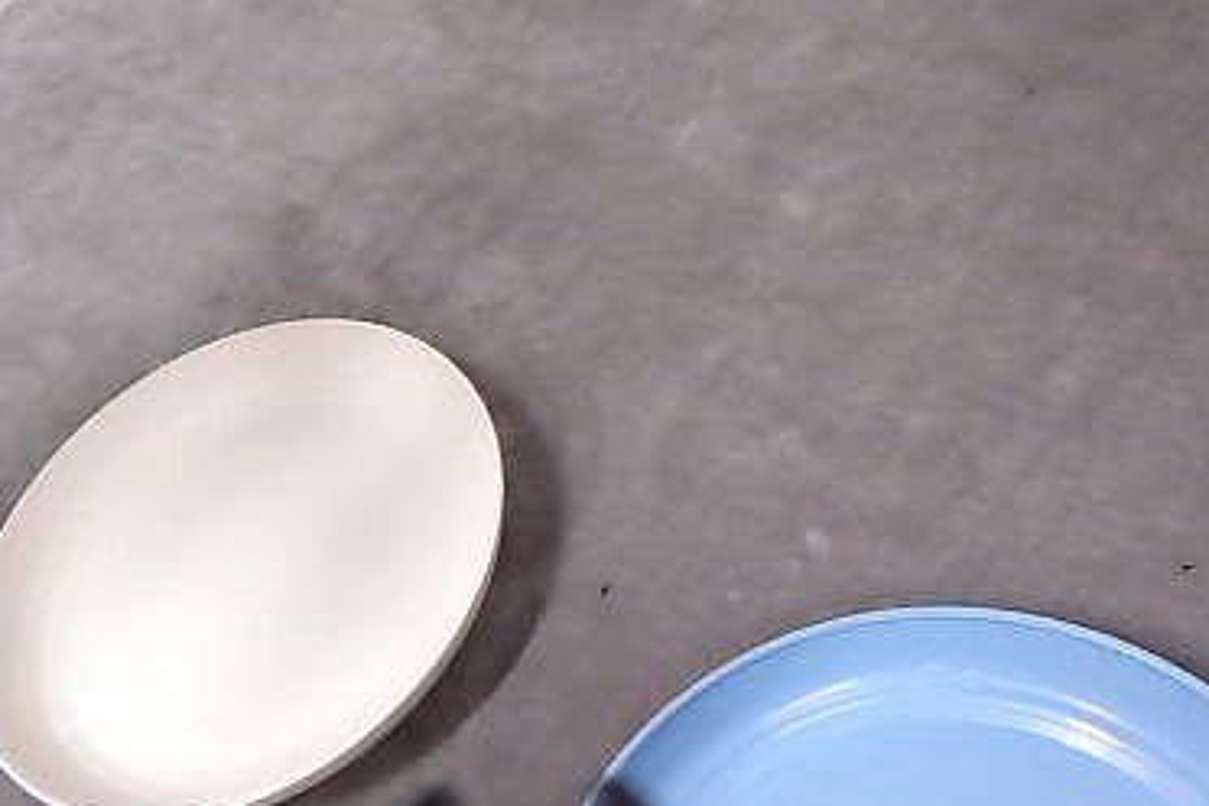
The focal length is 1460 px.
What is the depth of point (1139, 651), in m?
0.368
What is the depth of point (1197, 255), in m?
0.454
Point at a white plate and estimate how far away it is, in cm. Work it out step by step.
Location: (245, 563)
Endpoints: (24, 788), (449, 362)
Apparent size = √((449 - 24)² + (788 - 362)²) = 602 px
Physical size ≈ 19.6 cm
Depth = focal length · physical size / apparent size = 1460 · 19.6 / 602 = 47.5 cm
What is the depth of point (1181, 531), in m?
0.406
